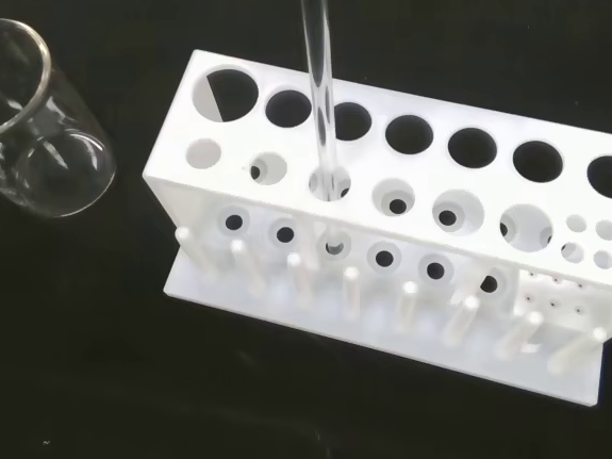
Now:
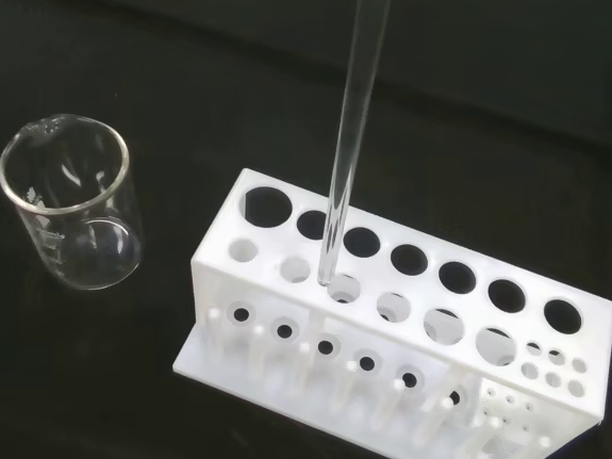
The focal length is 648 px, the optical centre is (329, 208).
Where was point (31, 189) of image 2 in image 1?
out of view
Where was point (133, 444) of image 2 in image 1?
[131, 380]
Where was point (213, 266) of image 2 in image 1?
[169, 179]
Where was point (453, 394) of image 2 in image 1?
[488, 280]
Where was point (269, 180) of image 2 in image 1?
[227, 60]
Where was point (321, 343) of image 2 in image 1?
[327, 244]
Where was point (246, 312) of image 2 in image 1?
[239, 219]
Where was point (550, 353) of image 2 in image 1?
[598, 226]
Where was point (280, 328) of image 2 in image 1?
[280, 232]
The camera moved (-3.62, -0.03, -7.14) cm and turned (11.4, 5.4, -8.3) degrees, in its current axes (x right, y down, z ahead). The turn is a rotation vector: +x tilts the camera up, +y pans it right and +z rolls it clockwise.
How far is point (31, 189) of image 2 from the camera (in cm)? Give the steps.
Same point in image 1: out of view, so can't triangulate
Depth ≈ 38.6 cm
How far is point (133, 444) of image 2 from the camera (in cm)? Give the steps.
Same point in image 1: (131, 380)
Lens distortion: small
Without the rotation = (131, 380) rotated by (-11.4, -5.4, 8.3) degrees = (9, 497)
Shift in x = 9 - 133 = -124 px
Pixels from centre = 9 - 329 = -320 px
Depth = (focal length * move right - pixels from centre * move ahead) / shift = (648 * (-3.62) - (-320) * (-7.14)) / (-124) = (-2345.76 - 2284.8) / (-124) = -4630.56 / (-124) = 37.3 cm
